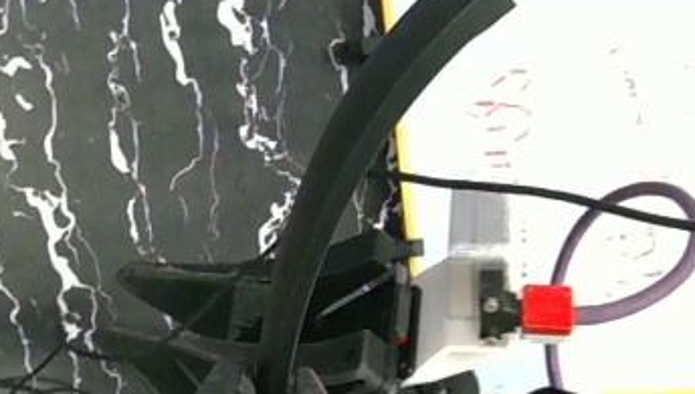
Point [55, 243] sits 0.49 meters from the camera.
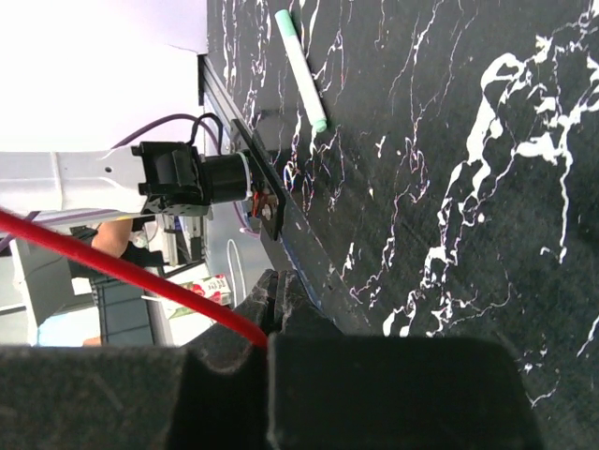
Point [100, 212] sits 0.71 meters from the camera.
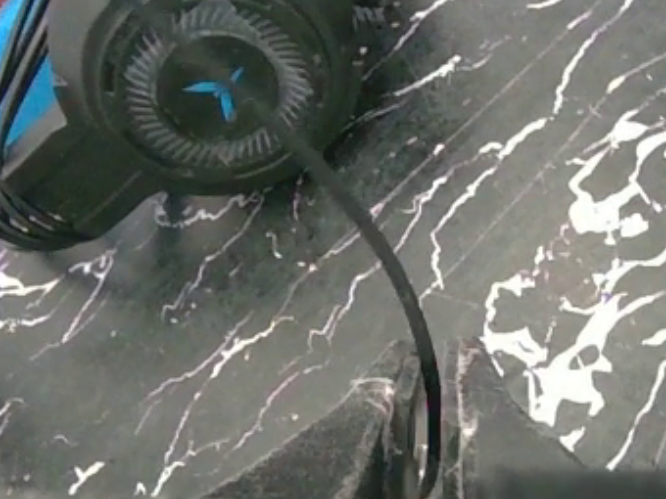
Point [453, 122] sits 0.29 meters from the camera.
